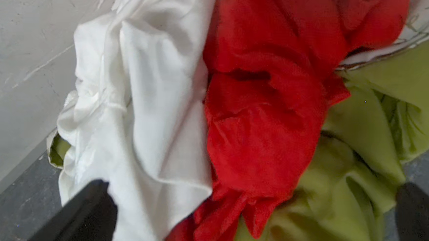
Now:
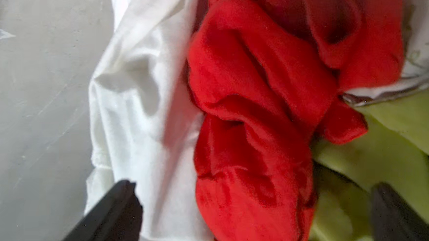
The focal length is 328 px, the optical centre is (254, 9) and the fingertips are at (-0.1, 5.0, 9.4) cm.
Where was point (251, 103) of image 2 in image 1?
[283, 49]
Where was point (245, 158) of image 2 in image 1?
[268, 97]
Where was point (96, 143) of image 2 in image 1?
[110, 83]
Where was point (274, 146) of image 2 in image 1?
[305, 80]
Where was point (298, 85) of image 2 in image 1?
[324, 37]
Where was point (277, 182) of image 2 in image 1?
[304, 111]
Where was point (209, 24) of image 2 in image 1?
out of view
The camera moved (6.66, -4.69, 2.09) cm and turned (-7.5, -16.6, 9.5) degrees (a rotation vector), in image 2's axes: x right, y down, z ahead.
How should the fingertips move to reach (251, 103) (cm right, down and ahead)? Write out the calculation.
Same point in image 1: (283, 49)
Lens distortion: small
With the camera's turn undone = (283, 49) rotated by (7.5, 16.6, -9.5) degrees = (387, -7)
Shift in x = 387 - 251 = 136 px
Pixels from centre = 387 - 254 = 133 px
Depth = (focal length × move right - pixels from centre × move ahead) / shift = (328 × 6.66 - 133 × 2.09) / 136 = (2184.48 - 277.97) / 136 = 1906.51 / 136 = 14.0 cm
Right of the camera ≈ -0.1 cm
Down from the camera ≈ 3.8 cm
From the fingertips = (right, down, depth) - fingertips = (-0.1, 3.8, 14.0) - (-0.1, 5.0, 9.4) = (0.0, -1.2, 4.6) cm
Would closing now pinch that exact spot? no
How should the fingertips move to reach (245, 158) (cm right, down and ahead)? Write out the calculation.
Same point in image 1: (268, 97)
Lens distortion: small
With the camera's turn undone = (268, 97) rotated by (7.5, 16.6, -9.5) degrees = (377, 44)
Shift in x = 377 - 245 = 132 px
Pixels from centre = 377 - 254 = 123 px
Depth = (focal length × move right - pixels from centre × move ahead) / shift = (328 × 6.66 - 123 × 2.09) / 132 = (2184.48 - 257.07) / 132 = 1927.41 / 132 = 14.6 cm
Right of the camera ≈ -0.4 cm
Down from the camera ≈ 6.2 cm
From the fingertips = (right, down, depth) - fingertips = (-0.4, 6.2, 14.6) - (-0.1, 5.0, 9.4) = (-0.3, 1.2, 5.2) cm
Would closing now pinch that exact spot? no
